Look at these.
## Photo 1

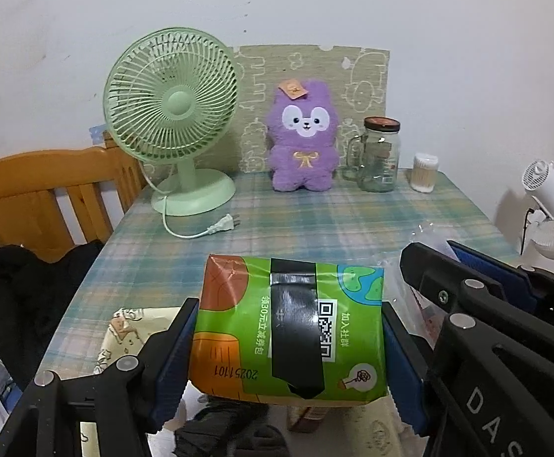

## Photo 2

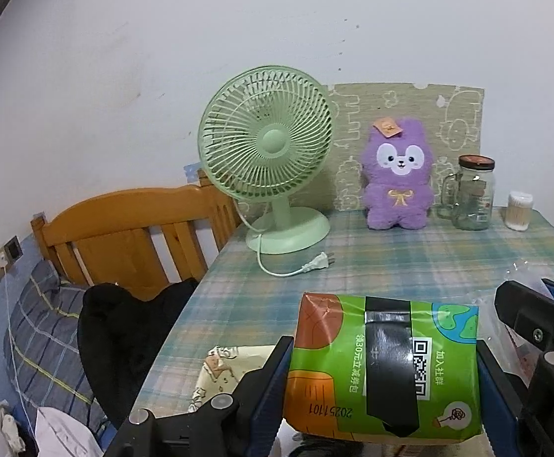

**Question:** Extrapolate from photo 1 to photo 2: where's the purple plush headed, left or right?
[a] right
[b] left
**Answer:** a

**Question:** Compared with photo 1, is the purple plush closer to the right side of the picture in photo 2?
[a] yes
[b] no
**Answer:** a

